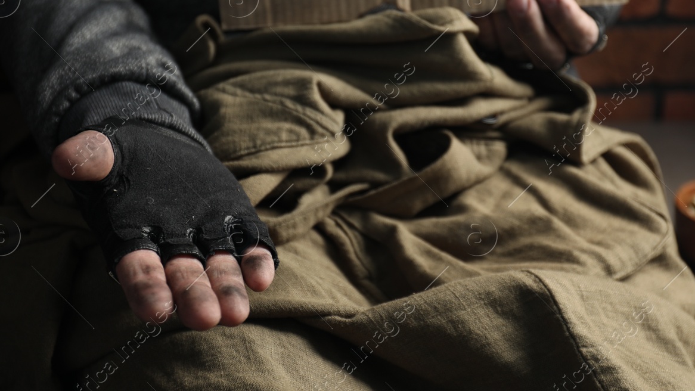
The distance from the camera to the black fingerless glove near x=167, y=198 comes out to 66.3 cm.
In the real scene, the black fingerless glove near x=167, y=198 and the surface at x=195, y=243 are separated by 3.9 cm, point to point.
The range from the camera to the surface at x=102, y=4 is 82.1 cm.
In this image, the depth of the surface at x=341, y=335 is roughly 66.5 cm.
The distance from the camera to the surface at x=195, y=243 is 64.1 cm.
